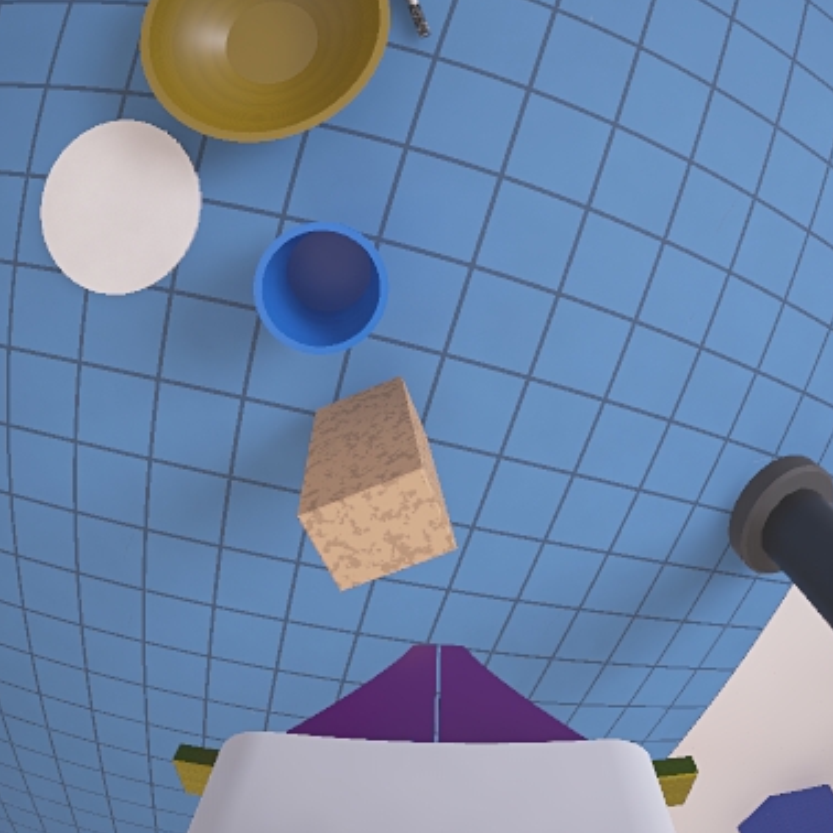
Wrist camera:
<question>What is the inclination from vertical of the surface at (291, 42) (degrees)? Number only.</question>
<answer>90</answer>
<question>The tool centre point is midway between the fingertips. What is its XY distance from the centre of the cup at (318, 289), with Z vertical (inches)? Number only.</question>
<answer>3</answer>
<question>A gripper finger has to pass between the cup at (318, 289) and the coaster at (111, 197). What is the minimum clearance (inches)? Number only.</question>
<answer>2</answer>
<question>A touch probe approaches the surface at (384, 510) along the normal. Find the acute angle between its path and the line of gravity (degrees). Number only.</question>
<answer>0</answer>
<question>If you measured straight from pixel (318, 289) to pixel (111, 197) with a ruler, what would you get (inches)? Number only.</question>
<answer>5</answer>
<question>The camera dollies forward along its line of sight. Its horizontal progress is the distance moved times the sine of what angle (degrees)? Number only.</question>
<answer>22</answer>
